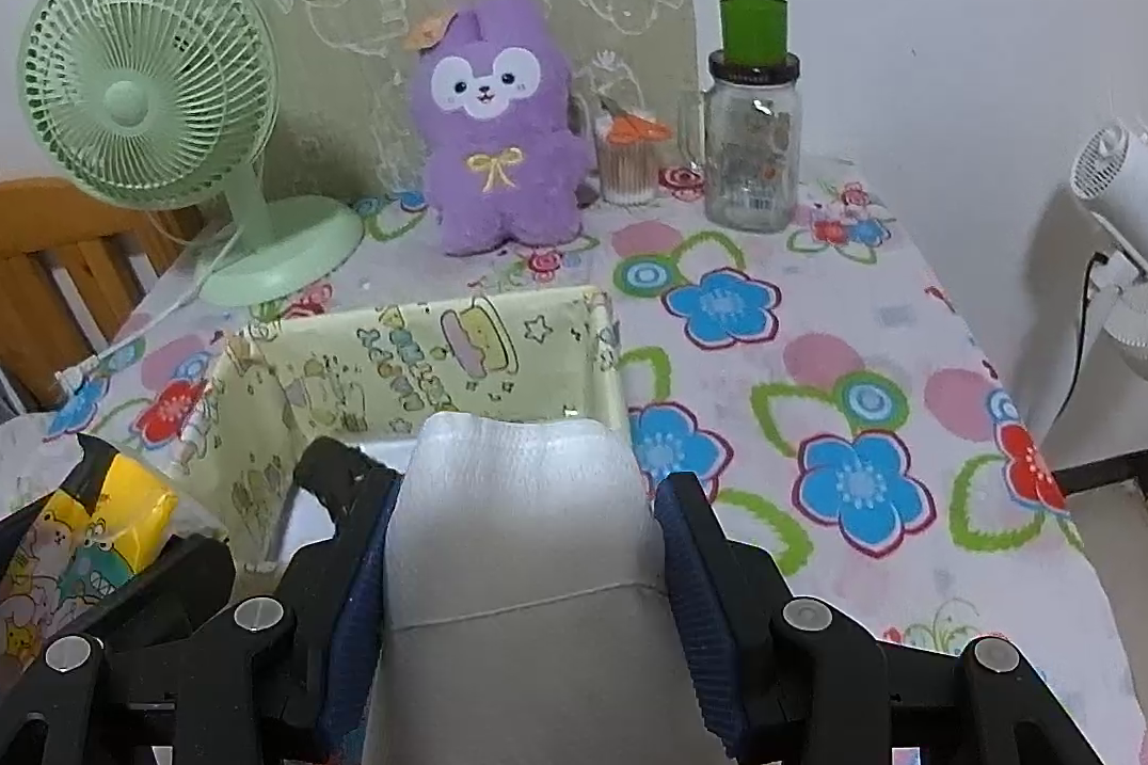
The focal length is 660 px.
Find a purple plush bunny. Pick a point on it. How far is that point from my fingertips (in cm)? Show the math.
Where the fingertips would meet: pixel (536, 503), depth ≈ 12.9 cm
Purple plush bunny: pixel (504, 166), depth ≈ 51.0 cm
Ahead = object depth − fingertip depth = 51.0 − 12.9 = 38.1 cm
Right of the fingertips ≈ -2.3 cm
Down from the fingertips ≈ -15.9 cm
Distance = √(ahead² + right² + down²) = √(38.1² + (-2.3)² + (-15.9)²) = 41.3 cm
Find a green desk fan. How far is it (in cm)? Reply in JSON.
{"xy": [148, 56], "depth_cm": 36.5}
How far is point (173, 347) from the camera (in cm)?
50.3
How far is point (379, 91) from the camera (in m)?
0.608
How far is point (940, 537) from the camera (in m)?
0.275
